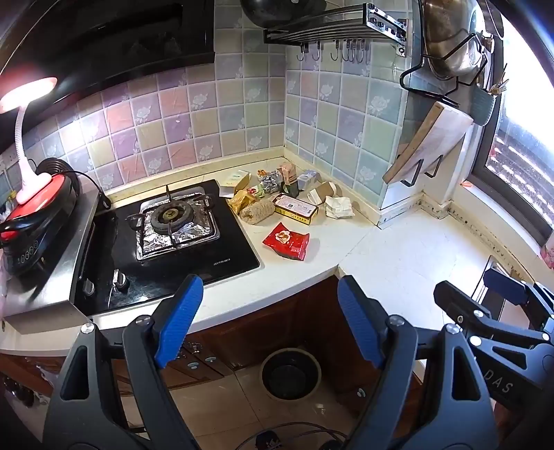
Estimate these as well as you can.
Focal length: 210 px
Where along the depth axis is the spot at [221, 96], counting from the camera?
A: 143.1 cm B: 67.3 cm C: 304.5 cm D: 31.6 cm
B

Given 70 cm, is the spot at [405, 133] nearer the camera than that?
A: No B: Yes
B

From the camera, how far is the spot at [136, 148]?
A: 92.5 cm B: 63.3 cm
B

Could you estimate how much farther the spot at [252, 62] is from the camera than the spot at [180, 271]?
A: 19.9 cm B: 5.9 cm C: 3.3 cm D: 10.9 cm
A

